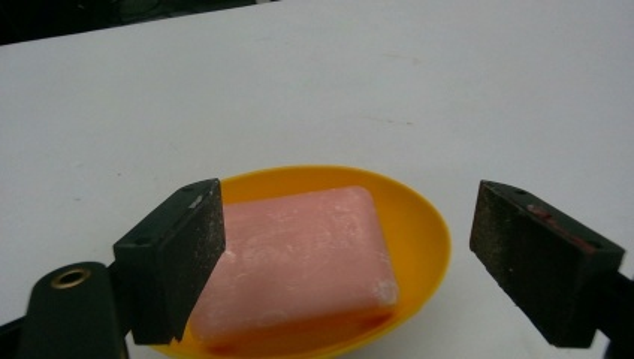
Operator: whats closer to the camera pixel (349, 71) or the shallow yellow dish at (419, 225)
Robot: shallow yellow dish at (419, 225)
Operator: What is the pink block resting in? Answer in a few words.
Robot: A yellow oval dish
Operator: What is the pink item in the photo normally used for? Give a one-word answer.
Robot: Washing
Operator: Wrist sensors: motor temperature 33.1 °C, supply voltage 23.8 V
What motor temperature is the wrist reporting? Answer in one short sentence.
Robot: The motor temperature is 33.1 °C.
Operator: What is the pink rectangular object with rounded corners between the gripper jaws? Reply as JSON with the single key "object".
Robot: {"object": "bar of soap"}
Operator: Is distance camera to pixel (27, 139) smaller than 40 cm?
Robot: yes
